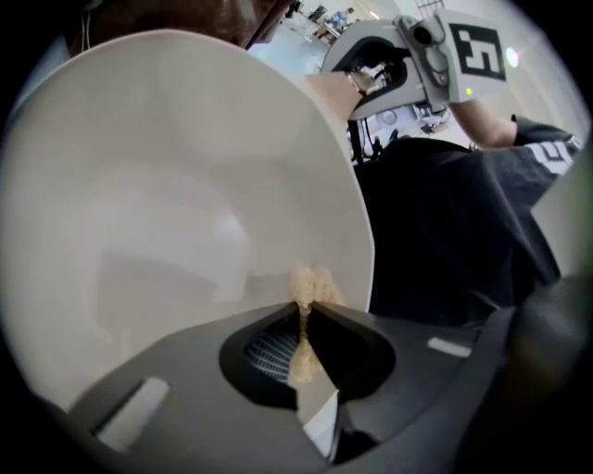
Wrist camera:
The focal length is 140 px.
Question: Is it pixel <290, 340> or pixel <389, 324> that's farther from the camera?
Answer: pixel <290, 340>

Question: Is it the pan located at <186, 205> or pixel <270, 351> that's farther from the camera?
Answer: the pan located at <186, 205>

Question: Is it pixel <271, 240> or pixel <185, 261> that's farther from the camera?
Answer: pixel <271, 240>

